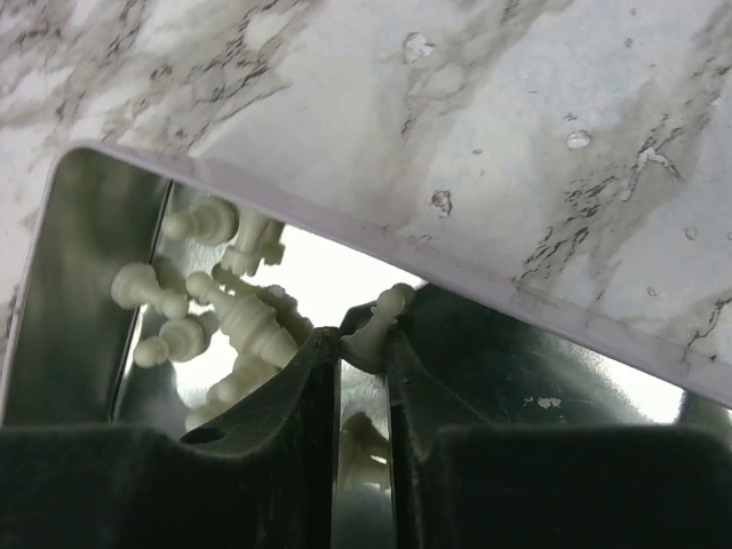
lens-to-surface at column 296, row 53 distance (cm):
15.4
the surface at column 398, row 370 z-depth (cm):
10.7
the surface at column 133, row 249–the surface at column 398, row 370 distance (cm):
10.5
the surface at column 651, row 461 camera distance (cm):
3.1
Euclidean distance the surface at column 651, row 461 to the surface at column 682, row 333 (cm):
12.5
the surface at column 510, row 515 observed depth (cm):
3.0
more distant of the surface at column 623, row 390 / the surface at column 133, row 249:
surface at column 133, row 249
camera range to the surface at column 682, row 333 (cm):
13.5
